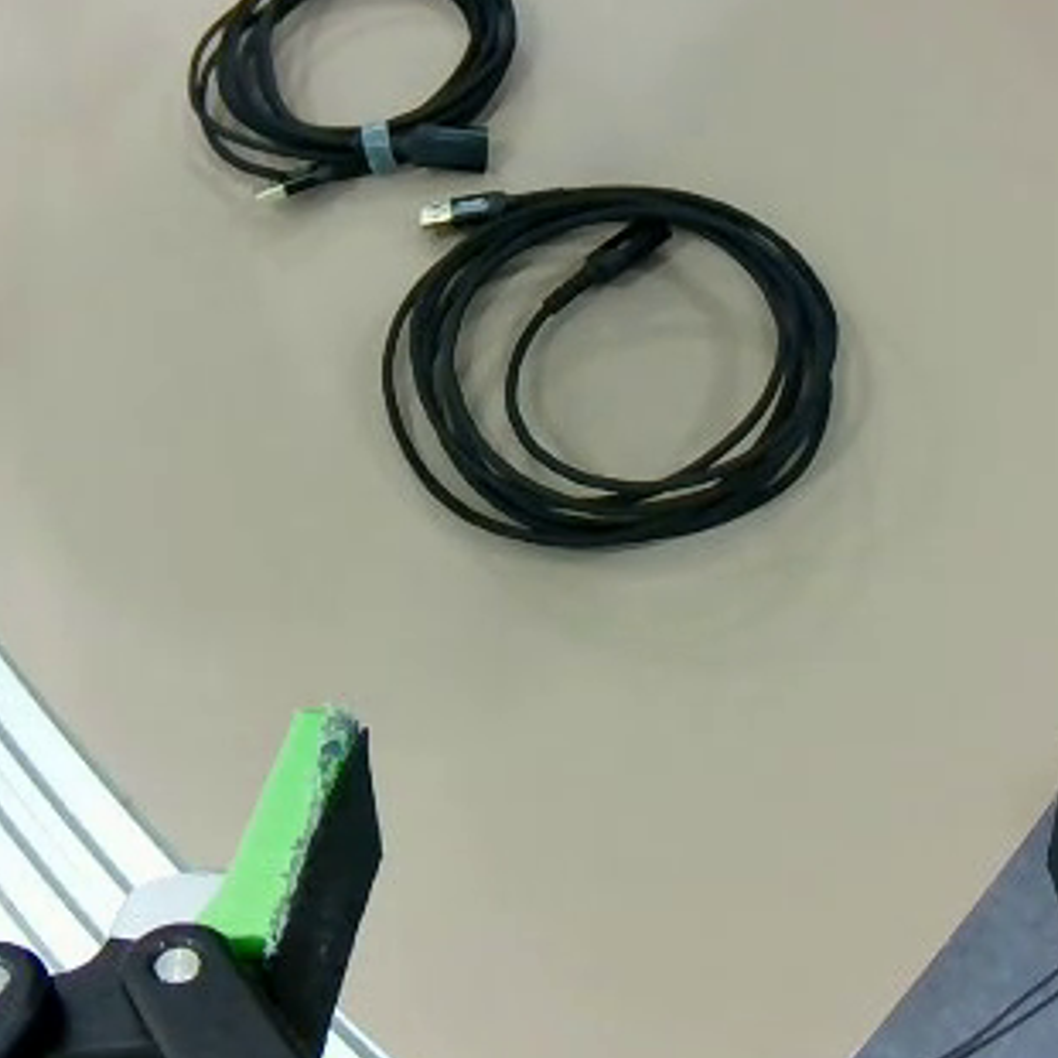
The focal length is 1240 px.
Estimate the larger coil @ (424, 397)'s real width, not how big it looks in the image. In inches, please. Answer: About 6.7 in, judging by the image.
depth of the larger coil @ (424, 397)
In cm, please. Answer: Depth: 44.9 cm.
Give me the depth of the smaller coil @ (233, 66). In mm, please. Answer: About 511 mm from the camera.
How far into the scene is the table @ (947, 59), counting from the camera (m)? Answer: The depth is 0.513 m.
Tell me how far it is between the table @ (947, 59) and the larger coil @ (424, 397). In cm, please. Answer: It's about 26.2 cm.
